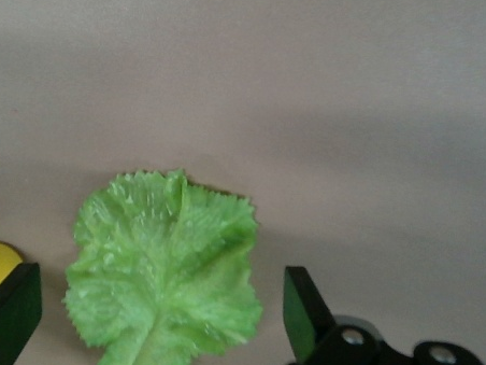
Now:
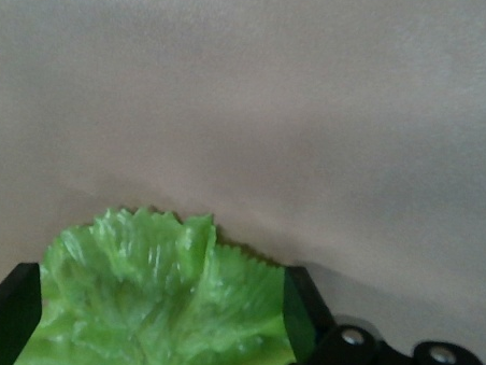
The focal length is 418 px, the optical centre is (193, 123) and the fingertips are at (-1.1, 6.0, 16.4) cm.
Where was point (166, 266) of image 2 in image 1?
[159, 205]
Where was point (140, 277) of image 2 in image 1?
[144, 215]
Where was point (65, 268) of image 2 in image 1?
[94, 219]
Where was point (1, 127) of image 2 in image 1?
[35, 136]
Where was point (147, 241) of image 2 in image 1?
[145, 191]
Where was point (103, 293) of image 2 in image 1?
[122, 229]
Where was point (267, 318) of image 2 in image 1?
[224, 226]
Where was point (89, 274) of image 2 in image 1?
[111, 219]
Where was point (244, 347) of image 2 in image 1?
[214, 247]
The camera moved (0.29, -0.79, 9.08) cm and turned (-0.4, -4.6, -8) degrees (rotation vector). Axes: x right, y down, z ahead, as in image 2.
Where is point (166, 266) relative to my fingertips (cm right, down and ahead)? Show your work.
Same point in image 1: (159, 205)
Lens distortion: small
Without the rotation = (159, 205) rotated by (0.4, 4.6, 8) degrees = (182, 198)
Disparity in y = 198 − 266 = -68 px
Pixels from centre = 198 − 123 = 75 px
Depth = (focal length × move down − pixels from centre × move ahead) ÷ disparity = (418 × (-0.79) − 75 × 9.08) ÷ (-68) = (-330.22 − 681) ÷ (-68) = -1011.22 ÷ (-68) = 14.9 cm
Right of the camera = (x − centre x) × depth ÷ focal length = (166 − 193) × 14.9 ÷ 418 = -1.0 cm
Down from the camera = (y − centre y) × depth ÷ focal length = (266 − 123) × 14.9 ÷ 418 = 5.1 cm
Offset = (right, down, depth) − fingertips = (-1.0, 5.1, 14.9) − (-1.1, 6.0, 16.4) = (0.1, -0.9, -1.5) cm
Is that point where the fingertips would close? maybe
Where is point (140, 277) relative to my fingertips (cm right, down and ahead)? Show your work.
Same point in image 1: (144, 215)
Lens distortion: small
Without the rotation = (144, 215) rotated by (0.4, 4.6, 8) degrees = (166, 206)
Disparity in y = 206 − 277 = -71 px
Pixels from centre = 206 − 123 = 83 px
Depth = (focal length × move down − pixels from centre × move ahead) ÷ disparity = (418 × (-0.79) − 83 × 9.08) ÷ (-71) = (-330.22 − 753.64) ÷ (-71) = -1083.86 ÷ (-71) = 15.3 cm
Right of the camera = (x − centre x) × depth ÷ focal length = (140 − 193) × 15.3 ÷ 418 = -1.9 cm
Down from the camera = (y − centre y) × depth ÷ focal length = (277 − 123) × 15.3 ÷ 418 = 5.6 cm
Offset = (right, down, depth) − fingertips = (-1.9, 5.6, 15.3) − (-1.1, 6.0, 16.4) = (-0.8, -0.4, -1.1) cm
Is that point where the fingertips would close? yes
